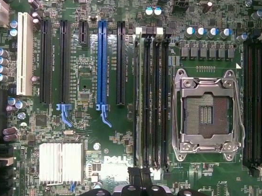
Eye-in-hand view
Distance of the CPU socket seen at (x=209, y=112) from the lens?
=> Depth: 207 millimeters.
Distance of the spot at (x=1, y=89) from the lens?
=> Depth: 191 millimeters.
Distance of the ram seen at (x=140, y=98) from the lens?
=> Depth: 203 millimeters.
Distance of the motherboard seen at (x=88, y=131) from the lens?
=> Depth: 204 millimeters.
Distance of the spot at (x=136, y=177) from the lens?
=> Depth: 119 millimeters.
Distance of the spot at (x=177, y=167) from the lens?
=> Depth: 205 millimeters.
